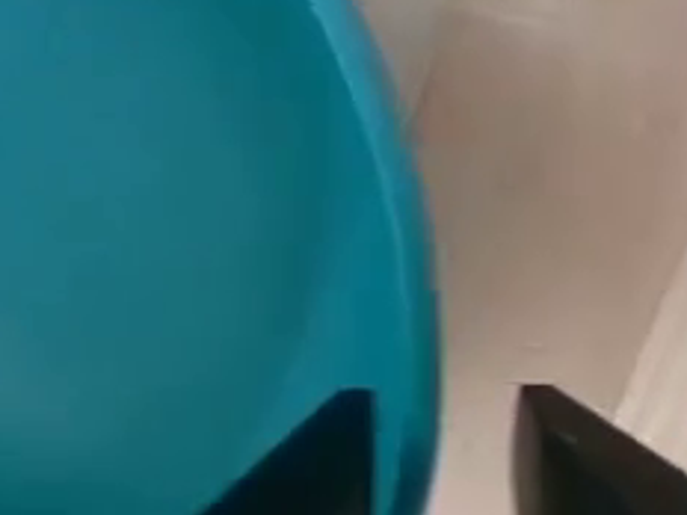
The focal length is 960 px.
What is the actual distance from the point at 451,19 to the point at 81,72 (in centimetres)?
6.1

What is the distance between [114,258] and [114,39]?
36mm

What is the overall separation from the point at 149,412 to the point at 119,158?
0.04 meters

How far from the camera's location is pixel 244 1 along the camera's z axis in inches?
5.47

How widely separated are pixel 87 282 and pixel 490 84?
0.247 feet

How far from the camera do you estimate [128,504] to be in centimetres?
15.8

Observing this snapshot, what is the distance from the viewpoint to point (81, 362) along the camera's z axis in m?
0.16

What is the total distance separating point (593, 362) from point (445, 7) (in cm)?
6.6

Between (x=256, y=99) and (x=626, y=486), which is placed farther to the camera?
(x=256, y=99)

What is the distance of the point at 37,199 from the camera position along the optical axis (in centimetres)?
16.0

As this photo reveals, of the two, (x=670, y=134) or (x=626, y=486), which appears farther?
(x=670, y=134)

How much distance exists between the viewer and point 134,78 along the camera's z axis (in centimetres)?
15.1

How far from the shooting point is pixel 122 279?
160mm

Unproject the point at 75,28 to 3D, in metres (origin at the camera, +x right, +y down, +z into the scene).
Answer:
(-0.041, -0.035, 0.149)

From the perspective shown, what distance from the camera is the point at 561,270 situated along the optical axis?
165mm

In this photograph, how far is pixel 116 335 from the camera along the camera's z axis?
0.16m

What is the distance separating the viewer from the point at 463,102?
0.537 ft

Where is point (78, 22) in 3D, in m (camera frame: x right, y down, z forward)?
(-0.041, -0.036, 0.148)

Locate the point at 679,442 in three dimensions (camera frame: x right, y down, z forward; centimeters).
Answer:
(5.9, 3.2, 16.6)

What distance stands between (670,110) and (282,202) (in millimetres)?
64
